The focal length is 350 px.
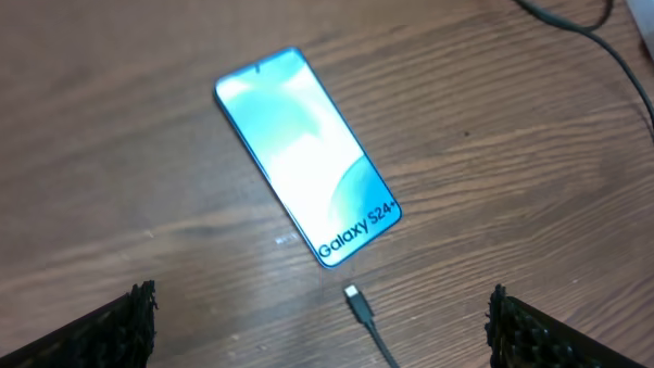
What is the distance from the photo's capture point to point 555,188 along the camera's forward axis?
31.9cm

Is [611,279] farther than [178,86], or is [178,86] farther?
[611,279]

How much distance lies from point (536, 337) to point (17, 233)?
271 mm

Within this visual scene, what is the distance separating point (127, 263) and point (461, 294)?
0.241 metres

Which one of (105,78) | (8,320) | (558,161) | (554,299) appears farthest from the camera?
(558,161)

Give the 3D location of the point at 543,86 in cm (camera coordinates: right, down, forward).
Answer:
(20.9, -9.5, 34.0)

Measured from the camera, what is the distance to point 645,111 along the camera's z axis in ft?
1.206

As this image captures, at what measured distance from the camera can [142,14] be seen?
0.258m

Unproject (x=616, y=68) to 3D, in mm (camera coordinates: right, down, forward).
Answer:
(304, -121, 369)

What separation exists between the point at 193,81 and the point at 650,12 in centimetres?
46.9

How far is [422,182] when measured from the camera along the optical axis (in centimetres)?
28.6

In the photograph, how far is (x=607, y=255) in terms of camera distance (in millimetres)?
318

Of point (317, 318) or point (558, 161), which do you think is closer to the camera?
point (317, 318)

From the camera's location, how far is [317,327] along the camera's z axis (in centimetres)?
24.4

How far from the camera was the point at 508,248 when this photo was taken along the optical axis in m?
0.295

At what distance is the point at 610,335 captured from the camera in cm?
30.2

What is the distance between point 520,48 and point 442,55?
0.295 feet

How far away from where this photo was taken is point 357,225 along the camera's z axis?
25.9 centimetres

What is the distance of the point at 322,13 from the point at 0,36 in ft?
0.743

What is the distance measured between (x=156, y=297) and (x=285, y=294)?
0.082 metres

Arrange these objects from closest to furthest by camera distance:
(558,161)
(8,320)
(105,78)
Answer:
(8,320)
(105,78)
(558,161)

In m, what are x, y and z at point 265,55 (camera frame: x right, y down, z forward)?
(-0.048, -0.100, 0.275)

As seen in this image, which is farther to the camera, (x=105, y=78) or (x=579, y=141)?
(x=579, y=141)
